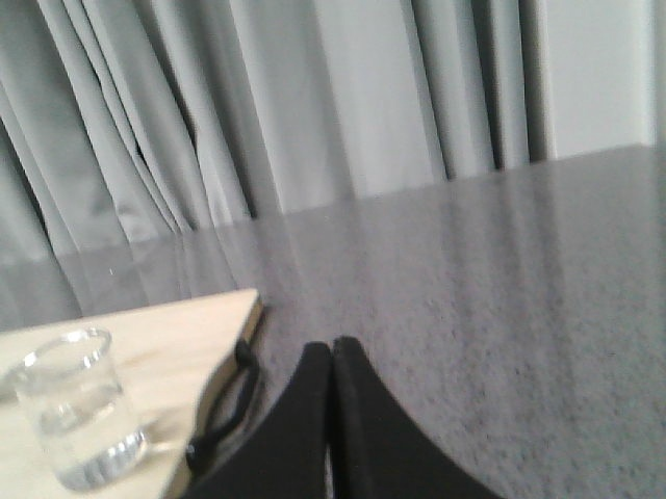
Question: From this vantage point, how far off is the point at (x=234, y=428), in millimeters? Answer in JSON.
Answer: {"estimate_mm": 281}

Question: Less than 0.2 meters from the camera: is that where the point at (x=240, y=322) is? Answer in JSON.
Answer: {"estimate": false}

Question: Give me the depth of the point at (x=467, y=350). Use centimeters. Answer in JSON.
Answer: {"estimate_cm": 31.3}

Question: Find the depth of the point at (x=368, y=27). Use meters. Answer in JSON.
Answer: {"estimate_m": 0.673}

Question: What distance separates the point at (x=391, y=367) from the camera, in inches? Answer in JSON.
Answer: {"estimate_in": 12.4}

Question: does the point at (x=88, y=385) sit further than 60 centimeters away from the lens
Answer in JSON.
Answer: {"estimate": false}

